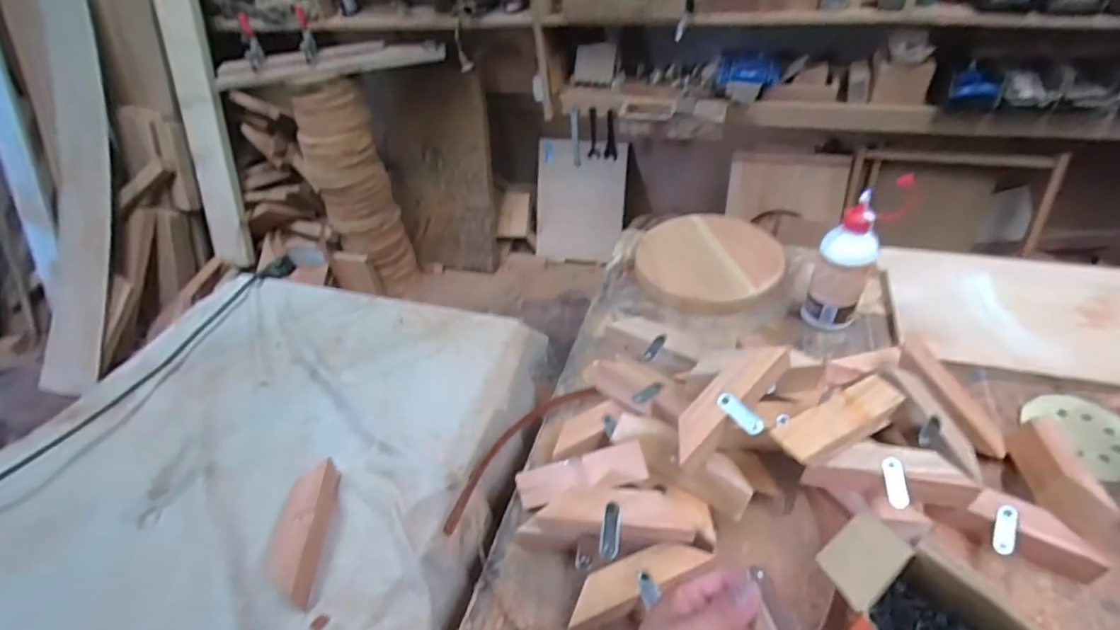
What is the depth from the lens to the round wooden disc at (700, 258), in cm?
95.6
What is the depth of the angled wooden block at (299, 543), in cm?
62.5
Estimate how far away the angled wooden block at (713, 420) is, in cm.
60.3
